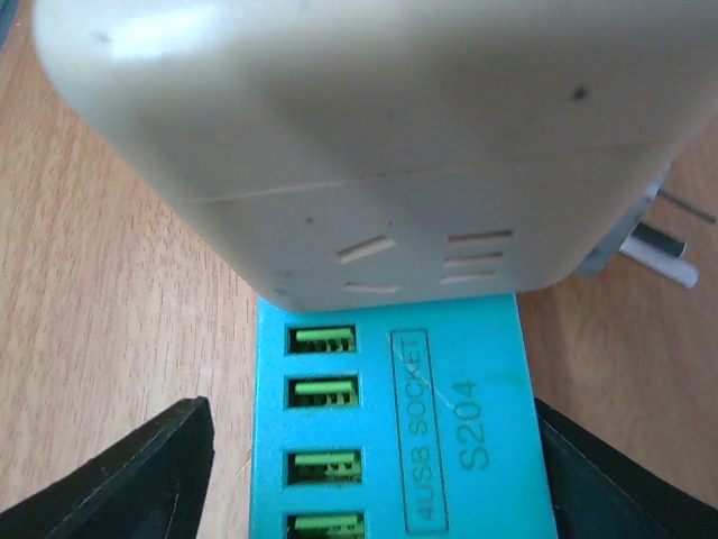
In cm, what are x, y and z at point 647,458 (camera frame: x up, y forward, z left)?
(-4.6, 10.5, -7.0)

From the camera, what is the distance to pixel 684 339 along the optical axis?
11.4 centimetres

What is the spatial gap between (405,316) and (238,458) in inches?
2.62

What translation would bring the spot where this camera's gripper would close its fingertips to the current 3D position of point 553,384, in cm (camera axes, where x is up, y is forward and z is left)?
(0.3, 1.8, -5.0)

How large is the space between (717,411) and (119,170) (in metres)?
0.190

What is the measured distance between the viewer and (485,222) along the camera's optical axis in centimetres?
4.8

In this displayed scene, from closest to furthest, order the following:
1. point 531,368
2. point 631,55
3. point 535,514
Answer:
1. point 631,55
2. point 535,514
3. point 531,368

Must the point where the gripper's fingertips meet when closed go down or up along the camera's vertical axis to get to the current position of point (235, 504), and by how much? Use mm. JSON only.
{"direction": "down", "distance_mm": 26}

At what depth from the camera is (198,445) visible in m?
0.088

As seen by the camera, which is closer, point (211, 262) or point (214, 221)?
point (214, 221)

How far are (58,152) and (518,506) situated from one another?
178 mm

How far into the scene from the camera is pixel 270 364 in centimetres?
7.9

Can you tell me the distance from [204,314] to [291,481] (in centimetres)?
7.0

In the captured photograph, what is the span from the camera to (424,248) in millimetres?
53

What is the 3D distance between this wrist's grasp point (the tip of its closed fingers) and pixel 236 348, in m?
0.046

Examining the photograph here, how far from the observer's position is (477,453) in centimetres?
7.0

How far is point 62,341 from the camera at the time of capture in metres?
0.130

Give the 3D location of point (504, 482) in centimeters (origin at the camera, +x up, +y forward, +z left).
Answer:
(-3.4, 6.9, -2.3)

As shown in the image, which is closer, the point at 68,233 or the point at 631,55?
the point at 631,55

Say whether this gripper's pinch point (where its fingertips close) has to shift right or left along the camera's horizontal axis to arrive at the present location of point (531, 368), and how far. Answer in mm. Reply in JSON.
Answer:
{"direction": "right", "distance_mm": 45}

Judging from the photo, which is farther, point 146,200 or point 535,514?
point 146,200

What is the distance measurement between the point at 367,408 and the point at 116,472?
0.038m

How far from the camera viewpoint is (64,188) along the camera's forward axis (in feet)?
0.497

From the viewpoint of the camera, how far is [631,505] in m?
0.054

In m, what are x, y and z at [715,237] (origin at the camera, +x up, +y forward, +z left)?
(0.008, 0.124, -0.102)

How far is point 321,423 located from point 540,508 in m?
0.037

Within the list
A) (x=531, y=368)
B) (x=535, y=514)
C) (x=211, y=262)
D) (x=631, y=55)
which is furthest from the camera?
(x=211, y=262)
